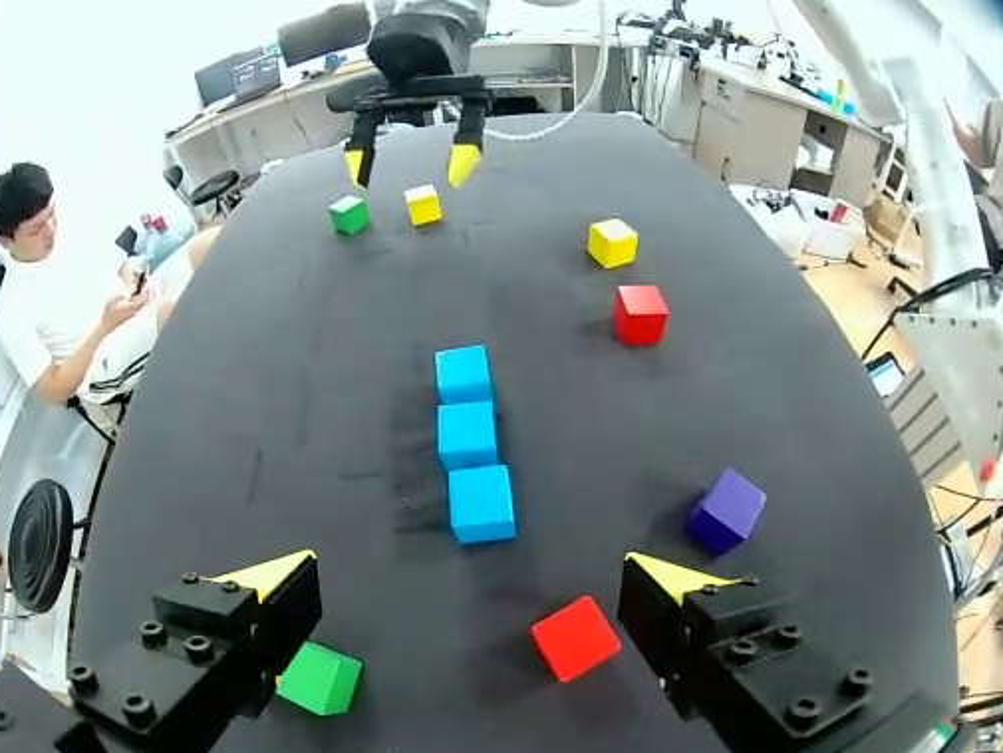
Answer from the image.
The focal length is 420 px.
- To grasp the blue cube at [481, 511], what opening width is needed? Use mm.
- 30 millimeters
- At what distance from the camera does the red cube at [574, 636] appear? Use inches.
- 6.1 inches
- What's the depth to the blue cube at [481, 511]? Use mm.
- 194 millimeters
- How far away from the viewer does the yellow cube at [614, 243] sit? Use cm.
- 30.7 centimeters
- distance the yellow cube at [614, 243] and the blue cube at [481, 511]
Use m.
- 0.242 meters
